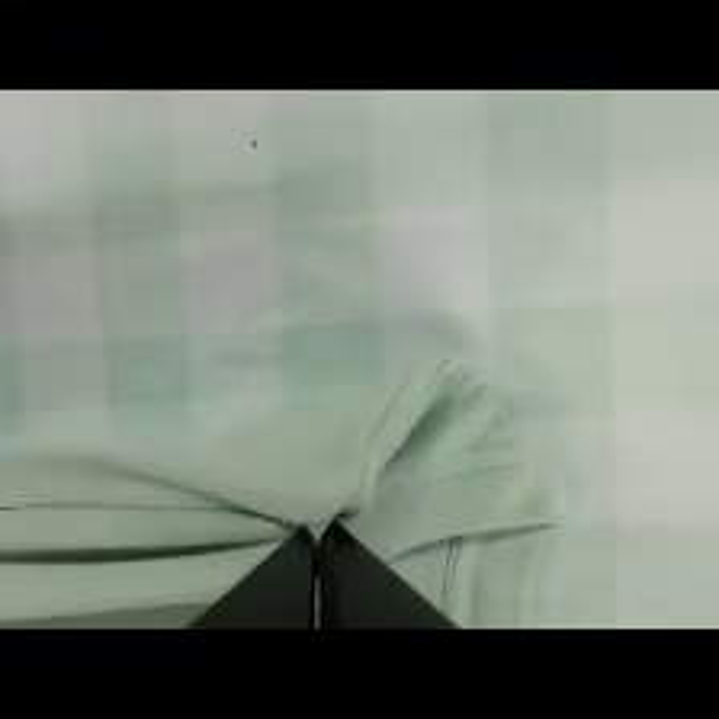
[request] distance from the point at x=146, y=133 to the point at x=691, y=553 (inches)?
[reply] ~10.1 inches
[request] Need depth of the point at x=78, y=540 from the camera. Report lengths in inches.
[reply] ~11.0 inches
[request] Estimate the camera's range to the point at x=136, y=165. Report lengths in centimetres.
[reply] ~29.6 centimetres
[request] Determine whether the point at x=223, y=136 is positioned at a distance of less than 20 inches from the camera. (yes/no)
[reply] yes
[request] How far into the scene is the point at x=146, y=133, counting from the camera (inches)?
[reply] ~11.6 inches
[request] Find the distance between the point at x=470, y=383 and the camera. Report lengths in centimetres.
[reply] ~26.6 centimetres
